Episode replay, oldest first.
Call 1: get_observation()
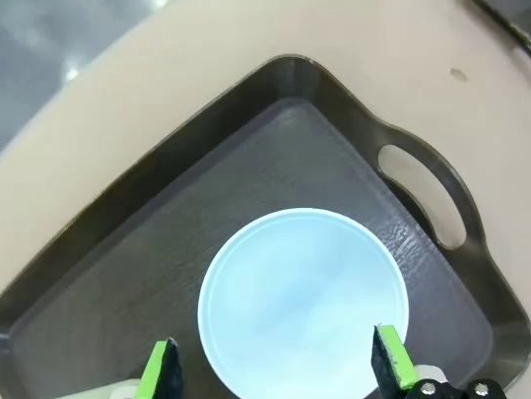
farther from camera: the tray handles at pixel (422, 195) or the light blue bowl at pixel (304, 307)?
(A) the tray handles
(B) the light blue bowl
A

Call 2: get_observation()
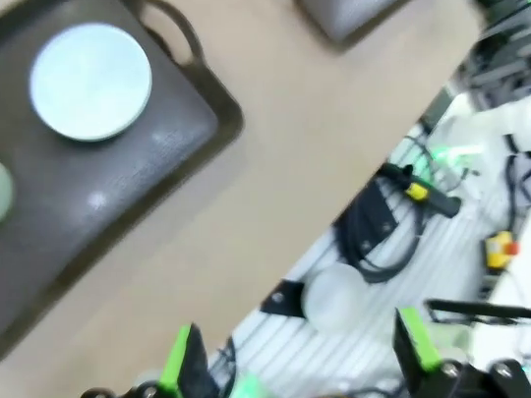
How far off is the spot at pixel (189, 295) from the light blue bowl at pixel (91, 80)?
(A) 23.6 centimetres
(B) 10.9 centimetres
A

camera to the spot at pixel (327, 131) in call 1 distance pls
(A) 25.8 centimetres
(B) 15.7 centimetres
A

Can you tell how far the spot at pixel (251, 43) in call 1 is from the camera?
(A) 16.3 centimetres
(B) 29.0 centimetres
B

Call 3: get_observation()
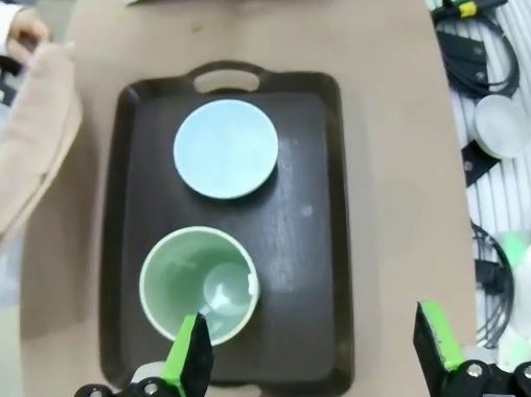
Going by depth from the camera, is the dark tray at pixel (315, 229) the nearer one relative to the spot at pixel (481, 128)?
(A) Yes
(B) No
A

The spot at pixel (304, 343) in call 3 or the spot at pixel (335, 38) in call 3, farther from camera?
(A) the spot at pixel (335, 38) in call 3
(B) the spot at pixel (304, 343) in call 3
A

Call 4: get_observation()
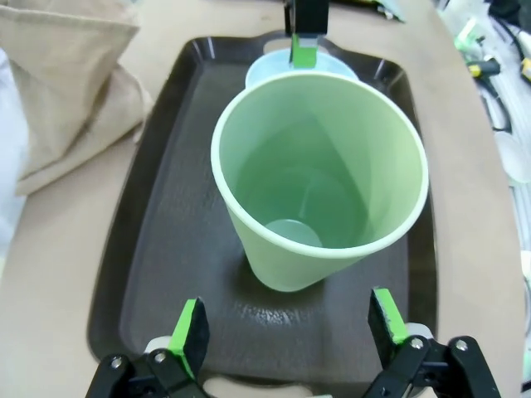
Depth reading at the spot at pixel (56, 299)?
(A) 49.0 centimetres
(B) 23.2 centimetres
B

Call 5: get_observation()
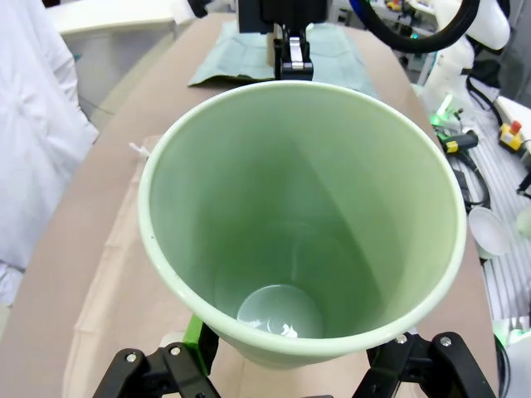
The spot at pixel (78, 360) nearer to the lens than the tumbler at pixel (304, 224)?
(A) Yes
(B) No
B

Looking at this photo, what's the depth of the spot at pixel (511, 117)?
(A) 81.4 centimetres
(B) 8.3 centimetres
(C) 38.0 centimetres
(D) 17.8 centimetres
A

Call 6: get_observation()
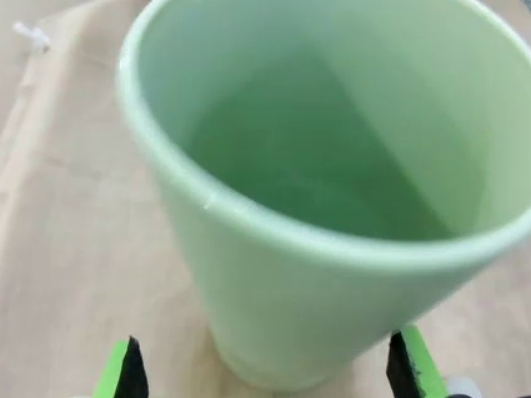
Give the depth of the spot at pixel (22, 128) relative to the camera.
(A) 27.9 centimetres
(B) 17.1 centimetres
A

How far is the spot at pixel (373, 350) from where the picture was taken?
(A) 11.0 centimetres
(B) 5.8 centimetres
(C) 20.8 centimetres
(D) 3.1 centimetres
C

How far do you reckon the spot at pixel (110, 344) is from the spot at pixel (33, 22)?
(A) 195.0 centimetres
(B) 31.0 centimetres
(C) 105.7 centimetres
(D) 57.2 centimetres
B

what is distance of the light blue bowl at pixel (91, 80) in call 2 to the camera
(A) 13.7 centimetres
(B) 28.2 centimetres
B

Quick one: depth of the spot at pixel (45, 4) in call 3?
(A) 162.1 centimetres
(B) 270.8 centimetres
A

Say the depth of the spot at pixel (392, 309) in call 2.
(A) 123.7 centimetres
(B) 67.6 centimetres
B

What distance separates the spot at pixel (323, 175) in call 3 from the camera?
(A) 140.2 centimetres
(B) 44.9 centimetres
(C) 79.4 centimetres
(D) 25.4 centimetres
B

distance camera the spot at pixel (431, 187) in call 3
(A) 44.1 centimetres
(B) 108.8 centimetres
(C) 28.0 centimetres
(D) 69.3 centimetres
A

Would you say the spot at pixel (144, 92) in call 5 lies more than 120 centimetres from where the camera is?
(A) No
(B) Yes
A

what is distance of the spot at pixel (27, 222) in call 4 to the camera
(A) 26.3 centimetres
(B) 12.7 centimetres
A

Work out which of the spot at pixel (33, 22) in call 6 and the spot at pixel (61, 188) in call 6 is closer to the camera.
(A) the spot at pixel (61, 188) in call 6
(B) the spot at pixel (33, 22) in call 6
A

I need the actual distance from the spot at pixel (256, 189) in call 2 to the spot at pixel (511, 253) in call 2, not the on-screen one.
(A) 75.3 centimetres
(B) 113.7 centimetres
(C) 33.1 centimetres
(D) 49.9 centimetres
A

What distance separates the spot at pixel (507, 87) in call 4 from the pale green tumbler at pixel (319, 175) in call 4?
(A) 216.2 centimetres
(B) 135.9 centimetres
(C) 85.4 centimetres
C

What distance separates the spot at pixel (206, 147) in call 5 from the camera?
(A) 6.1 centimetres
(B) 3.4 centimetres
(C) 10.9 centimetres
C

